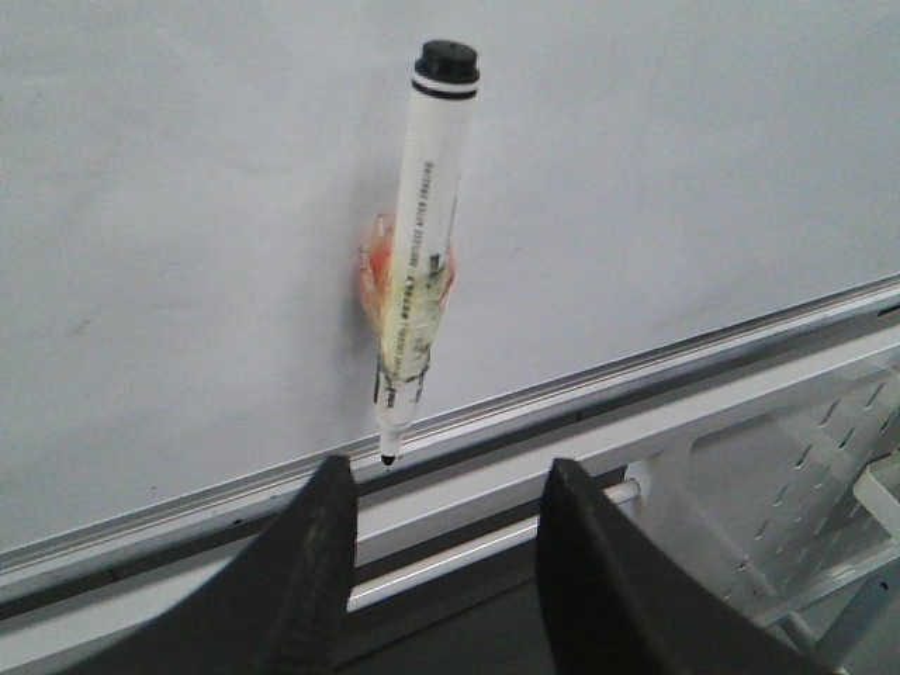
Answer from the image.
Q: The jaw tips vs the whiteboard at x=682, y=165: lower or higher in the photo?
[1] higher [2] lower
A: 2
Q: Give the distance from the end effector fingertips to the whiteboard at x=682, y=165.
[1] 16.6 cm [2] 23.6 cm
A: 1
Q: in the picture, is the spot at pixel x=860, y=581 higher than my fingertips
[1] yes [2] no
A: 2
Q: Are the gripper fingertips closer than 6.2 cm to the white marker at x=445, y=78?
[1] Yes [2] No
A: 2
